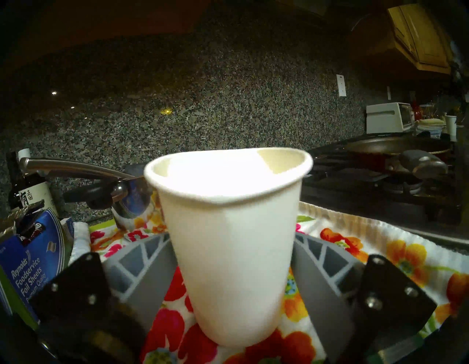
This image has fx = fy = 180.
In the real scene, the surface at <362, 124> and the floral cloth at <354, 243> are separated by 1108mm, point to point.
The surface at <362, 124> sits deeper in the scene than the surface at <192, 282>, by 893mm.
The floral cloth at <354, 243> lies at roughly 172mm from the camera.
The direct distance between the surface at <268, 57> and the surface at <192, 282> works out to 735mm.
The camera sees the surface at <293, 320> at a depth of 114mm.
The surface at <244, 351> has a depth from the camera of 97mm.
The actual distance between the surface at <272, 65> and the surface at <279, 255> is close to 714mm.
